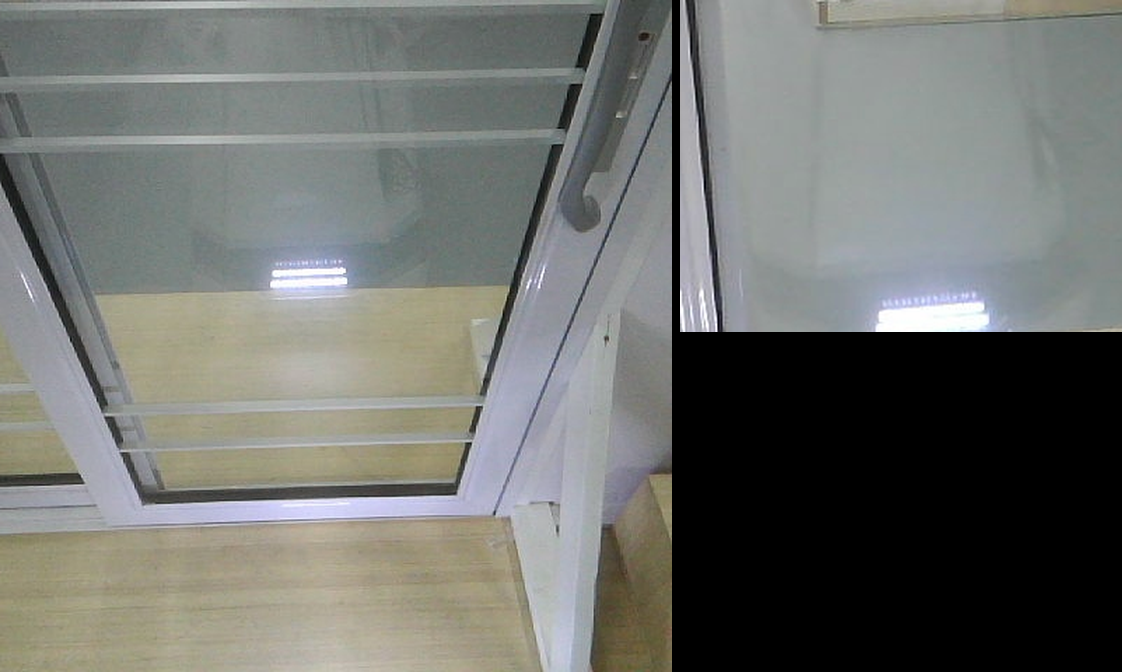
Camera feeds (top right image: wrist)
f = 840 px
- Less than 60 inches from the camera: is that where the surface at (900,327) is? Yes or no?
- Yes
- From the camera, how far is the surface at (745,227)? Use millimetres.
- Somewhere near 564 millimetres.
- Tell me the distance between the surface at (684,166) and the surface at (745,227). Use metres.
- Around 0.068 metres.
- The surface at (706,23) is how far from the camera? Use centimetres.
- 49.0 centimetres, roughly.
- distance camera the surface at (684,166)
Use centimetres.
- Maybe 52.0 centimetres.
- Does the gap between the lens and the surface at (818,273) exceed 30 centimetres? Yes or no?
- Yes
